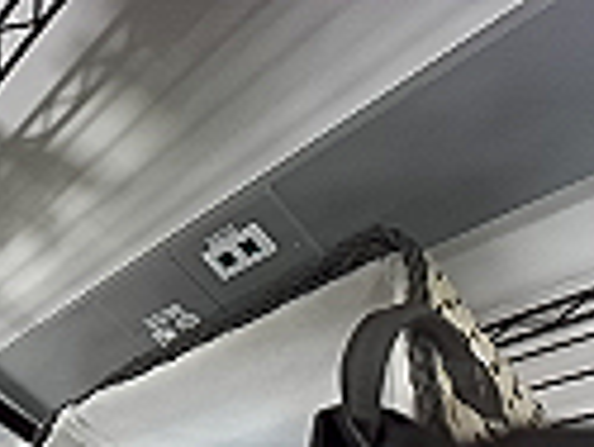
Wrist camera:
Compared with the surface at <26, 259>, is the surface at <263, 249> closer to the camera? Answer: Yes.
Less than 80 cm between the lens and the surface at <439, 240>? Answer: Yes.
What distance is the surface at <472, 301> from the camera at? Tell me briefly. Answer: Around 42.0 cm.
closest to cam between the surface at <453, 45> and the surface at <59, 40>? Tell me briefly. Answer: The closer one is the surface at <453, 45>.
How far into the scene is the surface at <529, 145>, counting from the camera? Tell me briefly. Answer: Approximately 28.3 cm.
Let me check the distance from the surface at <472, 301> to the surface at <26, 259>. Tell me briefly. Answer: Looks like 51.1 cm.
Estimate the distance that separates the surface at <59, 40> and the surface at <439, 240>. Tell me briefly. Answer: They're about 35.9 cm apart.
Quick check: how far is the surface at <263, 249> from the surface at <453, 45>? Tell me briefly. Answer: That's roughly 21.5 cm.
